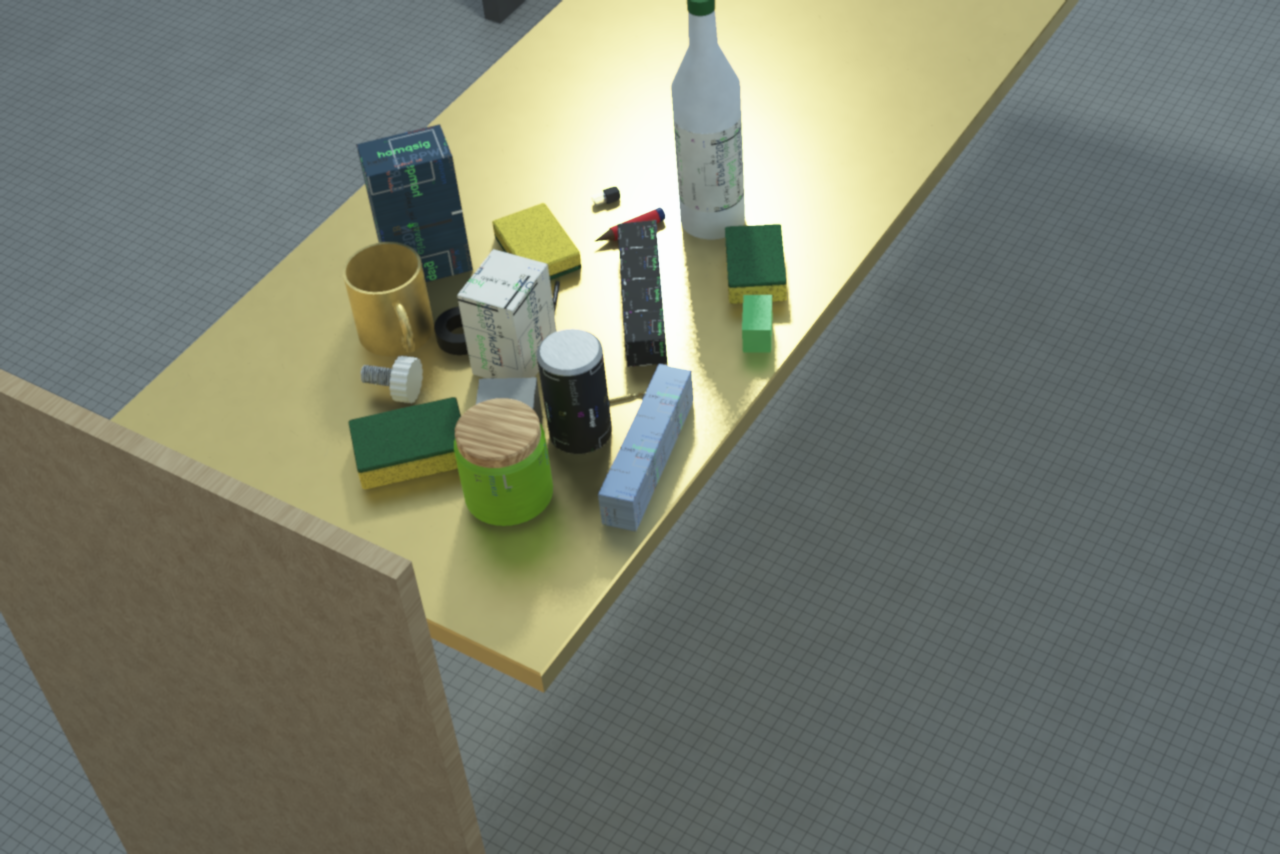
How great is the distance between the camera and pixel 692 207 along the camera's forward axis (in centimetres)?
206.9

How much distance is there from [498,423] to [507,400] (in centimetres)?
3.1

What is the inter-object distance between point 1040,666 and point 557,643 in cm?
119.4

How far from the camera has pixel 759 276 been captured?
6.564 feet

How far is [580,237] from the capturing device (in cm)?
211.3

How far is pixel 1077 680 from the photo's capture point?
2674 mm

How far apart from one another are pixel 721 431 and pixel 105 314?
1848mm

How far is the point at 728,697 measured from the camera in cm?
269.7

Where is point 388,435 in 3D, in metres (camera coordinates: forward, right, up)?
(1.872, -0.256, -0.009)

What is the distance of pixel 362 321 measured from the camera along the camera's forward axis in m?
1.973

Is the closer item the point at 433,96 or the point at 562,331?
the point at 562,331

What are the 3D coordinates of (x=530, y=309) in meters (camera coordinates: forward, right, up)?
(1.903, -0.113, 0.122)

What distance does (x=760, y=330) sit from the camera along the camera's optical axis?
1.939 metres

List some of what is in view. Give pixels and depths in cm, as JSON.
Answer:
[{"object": "can", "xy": [575, 391], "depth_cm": 180.7}, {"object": "plug", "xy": [607, 196], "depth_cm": 214.2}]

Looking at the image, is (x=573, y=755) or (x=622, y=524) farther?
(x=573, y=755)

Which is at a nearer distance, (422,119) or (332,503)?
(332,503)

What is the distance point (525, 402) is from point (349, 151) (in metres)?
1.946

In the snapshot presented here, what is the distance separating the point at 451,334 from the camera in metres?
1.988
